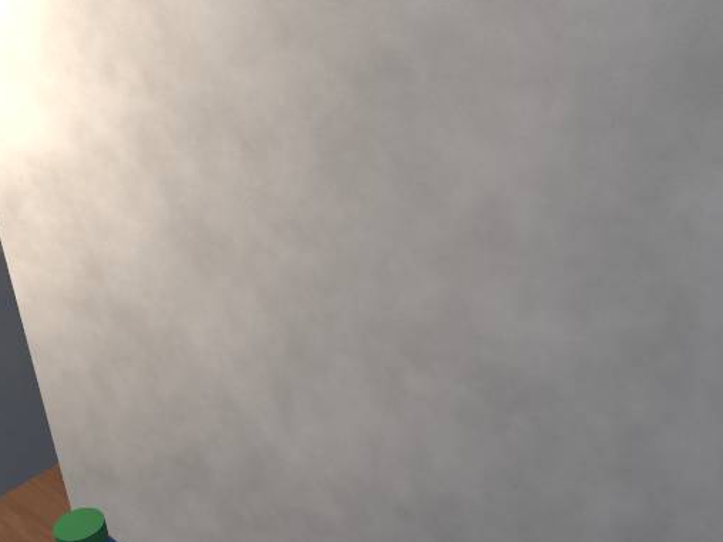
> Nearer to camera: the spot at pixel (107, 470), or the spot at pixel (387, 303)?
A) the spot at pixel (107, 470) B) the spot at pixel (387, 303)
B)
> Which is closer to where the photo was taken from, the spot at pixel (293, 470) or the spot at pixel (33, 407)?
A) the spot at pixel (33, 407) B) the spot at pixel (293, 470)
B)
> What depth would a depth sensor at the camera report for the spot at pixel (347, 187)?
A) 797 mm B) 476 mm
B)
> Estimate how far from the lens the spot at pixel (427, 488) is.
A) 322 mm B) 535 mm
B)
